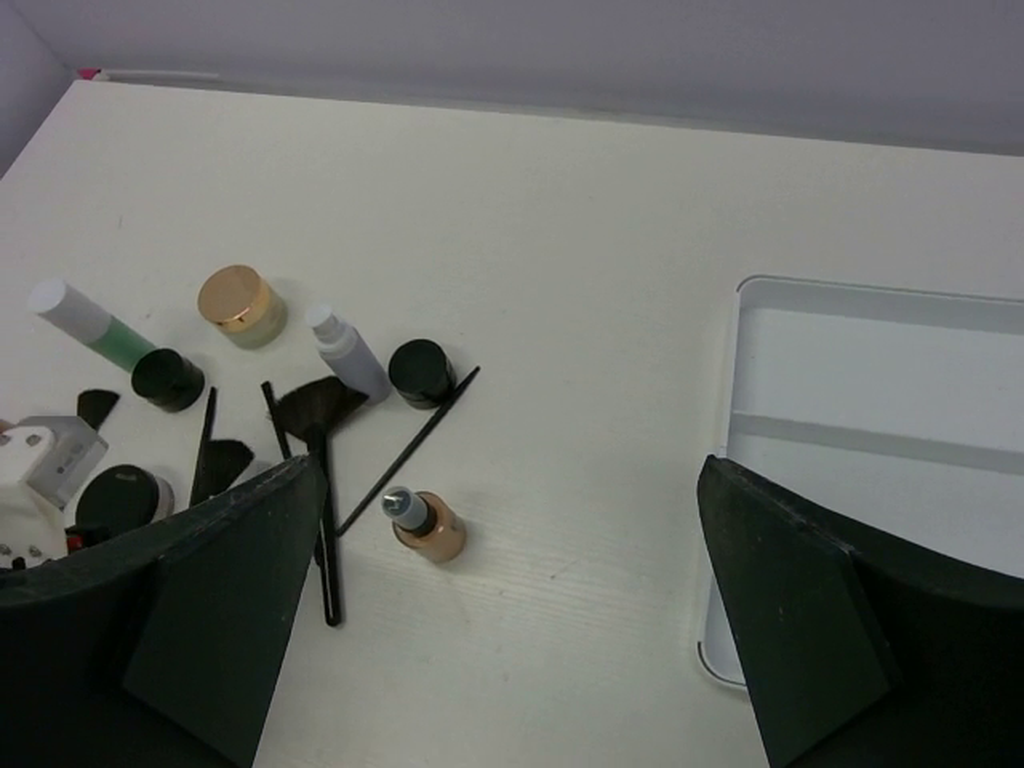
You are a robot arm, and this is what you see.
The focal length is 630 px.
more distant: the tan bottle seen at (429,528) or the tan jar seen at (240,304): tan jar
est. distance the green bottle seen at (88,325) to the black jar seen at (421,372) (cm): 25.1
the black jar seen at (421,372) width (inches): 1.7
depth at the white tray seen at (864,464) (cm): 40.6
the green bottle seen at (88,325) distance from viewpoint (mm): 463
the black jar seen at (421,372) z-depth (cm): 46.1
